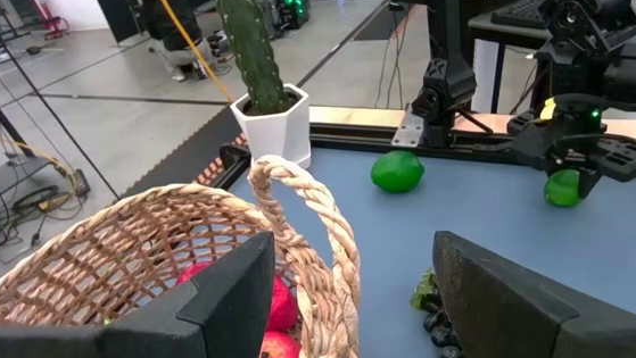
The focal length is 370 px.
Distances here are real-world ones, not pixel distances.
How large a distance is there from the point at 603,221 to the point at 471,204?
0.173 metres

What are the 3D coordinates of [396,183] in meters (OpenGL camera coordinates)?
(0.128, -0.008, -0.599)

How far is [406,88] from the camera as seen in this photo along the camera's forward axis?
2863 millimetres

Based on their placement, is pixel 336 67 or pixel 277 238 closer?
pixel 277 238

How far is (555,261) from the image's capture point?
1.527 feet

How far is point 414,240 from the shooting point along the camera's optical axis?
532mm

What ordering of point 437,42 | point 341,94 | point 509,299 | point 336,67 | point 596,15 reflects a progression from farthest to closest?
point 336,67 → point 341,94 → point 437,42 → point 596,15 → point 509,299

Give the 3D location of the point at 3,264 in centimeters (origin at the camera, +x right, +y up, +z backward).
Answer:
(-172.1, -46.8, -199.9)

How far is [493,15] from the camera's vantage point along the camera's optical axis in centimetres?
104.5

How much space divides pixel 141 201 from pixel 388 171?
1.281ft

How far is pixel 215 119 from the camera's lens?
292.5cm

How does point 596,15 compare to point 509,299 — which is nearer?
point 509,299

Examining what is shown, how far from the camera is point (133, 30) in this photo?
5.325m

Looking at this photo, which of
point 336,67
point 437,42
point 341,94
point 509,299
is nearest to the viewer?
point 509,299

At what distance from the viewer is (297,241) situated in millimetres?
265

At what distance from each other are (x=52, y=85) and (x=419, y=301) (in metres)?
5.148

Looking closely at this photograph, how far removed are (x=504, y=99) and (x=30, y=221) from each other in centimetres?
313.5

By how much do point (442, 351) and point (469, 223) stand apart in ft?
0.748

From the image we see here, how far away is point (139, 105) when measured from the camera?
137.87 inches

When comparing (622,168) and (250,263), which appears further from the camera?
(622,168)

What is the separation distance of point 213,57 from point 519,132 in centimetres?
417.4

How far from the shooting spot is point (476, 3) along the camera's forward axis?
1120mm

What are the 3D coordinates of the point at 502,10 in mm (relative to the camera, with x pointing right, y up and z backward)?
(524, 479, -1041)
